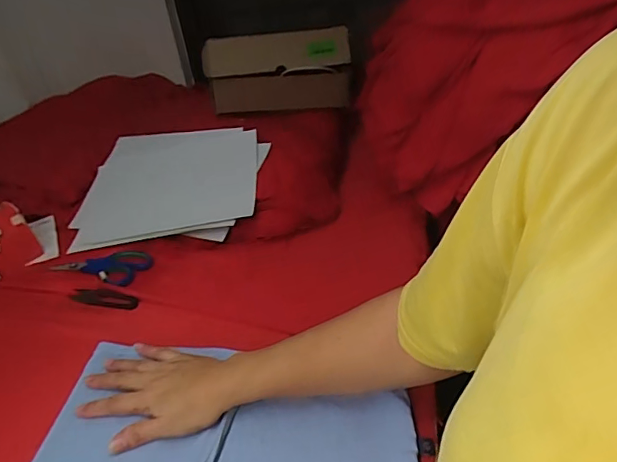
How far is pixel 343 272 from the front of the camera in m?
0.75

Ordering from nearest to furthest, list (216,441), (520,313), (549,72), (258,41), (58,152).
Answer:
(520,313), (216,441), (549,72), (258,41), (58,152)

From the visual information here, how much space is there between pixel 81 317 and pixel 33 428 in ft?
0.45

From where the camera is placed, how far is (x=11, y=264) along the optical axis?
2.220 feet

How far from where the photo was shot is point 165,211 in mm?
894

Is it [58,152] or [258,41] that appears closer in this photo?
[258,41]

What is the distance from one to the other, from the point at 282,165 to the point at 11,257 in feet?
1.37

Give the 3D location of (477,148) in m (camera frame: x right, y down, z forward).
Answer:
(0.224, -0.109, 0.630)

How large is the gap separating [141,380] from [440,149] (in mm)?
468

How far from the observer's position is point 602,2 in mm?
516

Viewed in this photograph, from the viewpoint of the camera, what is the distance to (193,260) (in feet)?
2.29

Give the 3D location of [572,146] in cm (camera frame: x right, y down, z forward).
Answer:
(11.6, -3.7, 21.0)

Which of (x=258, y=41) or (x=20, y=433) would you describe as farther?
(x=258, y=41)

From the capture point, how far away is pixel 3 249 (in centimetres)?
66.9

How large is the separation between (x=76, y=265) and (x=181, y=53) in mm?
648

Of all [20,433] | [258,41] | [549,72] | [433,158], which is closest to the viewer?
[20,433]

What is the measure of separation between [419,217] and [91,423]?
0.51 m

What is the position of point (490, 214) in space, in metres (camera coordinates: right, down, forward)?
(0.107, -0.010, 0.279)

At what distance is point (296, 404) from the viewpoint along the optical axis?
46.0cm

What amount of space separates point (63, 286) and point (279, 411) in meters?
0.37

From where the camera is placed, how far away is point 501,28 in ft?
1.88

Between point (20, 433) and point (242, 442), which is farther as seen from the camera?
point (20, 433)

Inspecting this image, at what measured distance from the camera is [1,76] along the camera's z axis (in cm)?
115.8
